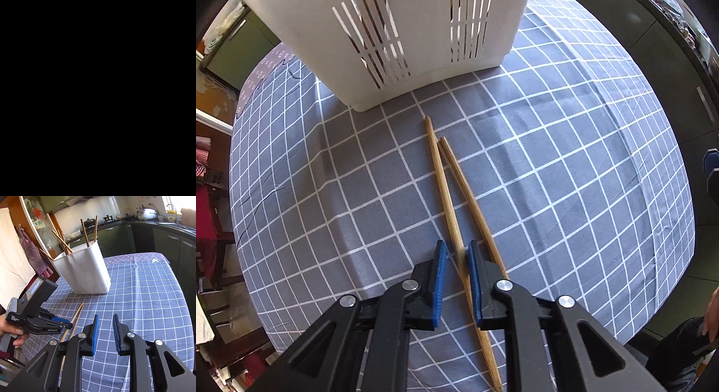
**Question:** How far away from the viewer does the table at [150, 294] sit? Use inches. Leave out the unit.
**Answer:** 9.1

**Question:** Determine whether the apron at [33, 256] is located at a distance greater than 26 inches from the camera. Return a boolean.
**Answer:** true

**Question:** is pixel [38, 243] nearer to camera compared to the holder at [87, 271]
Return a boolean.
**Answer:** false

